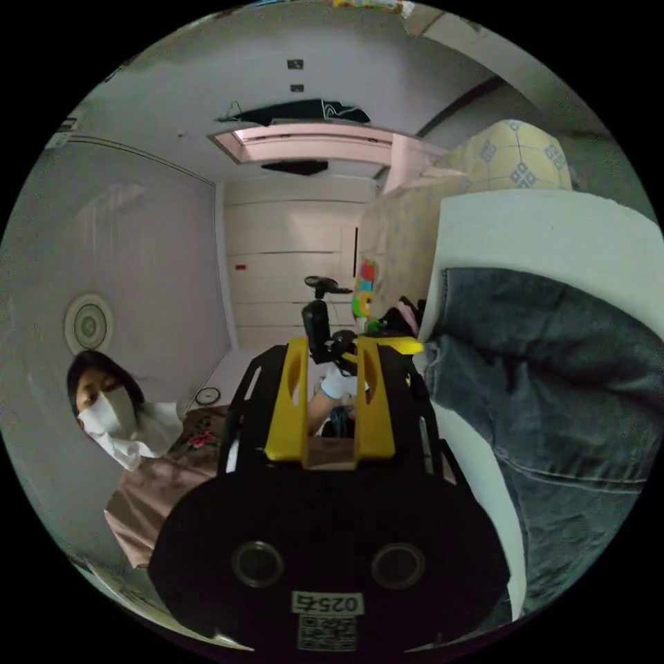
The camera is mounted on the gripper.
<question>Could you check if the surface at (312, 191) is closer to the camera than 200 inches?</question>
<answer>Yes.</answer>
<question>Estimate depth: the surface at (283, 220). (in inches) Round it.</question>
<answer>99</answer>
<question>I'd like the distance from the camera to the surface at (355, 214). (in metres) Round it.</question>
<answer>2.57</answer>
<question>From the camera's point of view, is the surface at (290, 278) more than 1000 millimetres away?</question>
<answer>Yes.</answer>
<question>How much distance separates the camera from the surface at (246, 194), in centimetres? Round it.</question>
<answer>227</answer>
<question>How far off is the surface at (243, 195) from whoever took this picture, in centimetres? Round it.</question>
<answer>227</answer>
